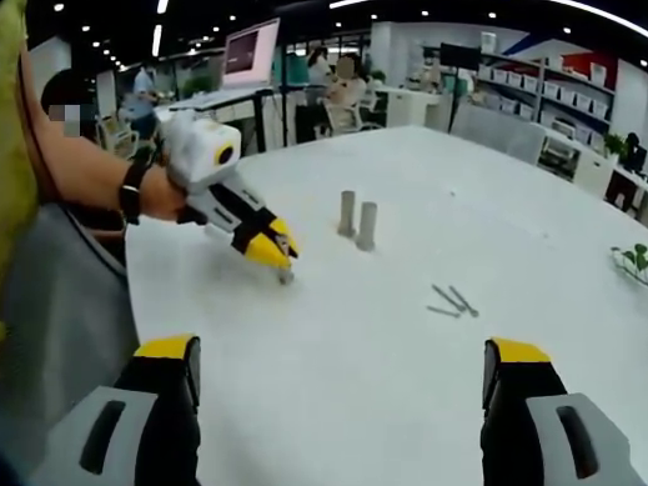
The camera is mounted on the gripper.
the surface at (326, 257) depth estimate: 344 millimeters
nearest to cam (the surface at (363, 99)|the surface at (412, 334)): The surface at (412, 334)
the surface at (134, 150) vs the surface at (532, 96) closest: The surface at (134, 150)
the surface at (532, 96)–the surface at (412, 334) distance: 5398 millimeters
